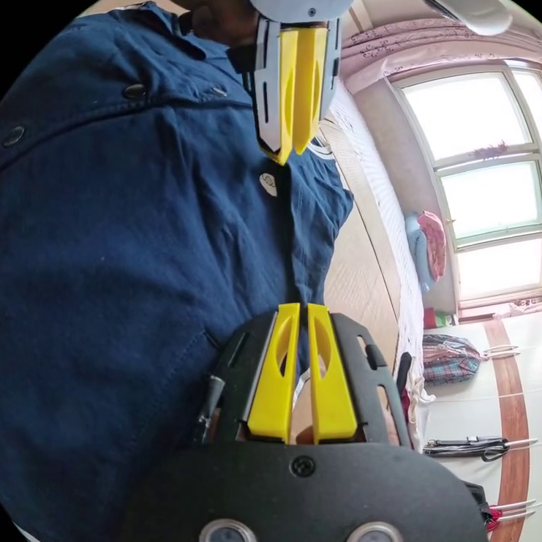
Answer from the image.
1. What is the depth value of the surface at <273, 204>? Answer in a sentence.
From where the picture was taken, the surface at <273, 204> is about 26.6 cm away.
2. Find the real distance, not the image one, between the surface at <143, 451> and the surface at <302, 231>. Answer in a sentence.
The real-world distance between the surface at <143, 451> and the surface at <302, 231> is approximately 29.7 cm.
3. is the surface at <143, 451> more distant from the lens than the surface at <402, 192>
no
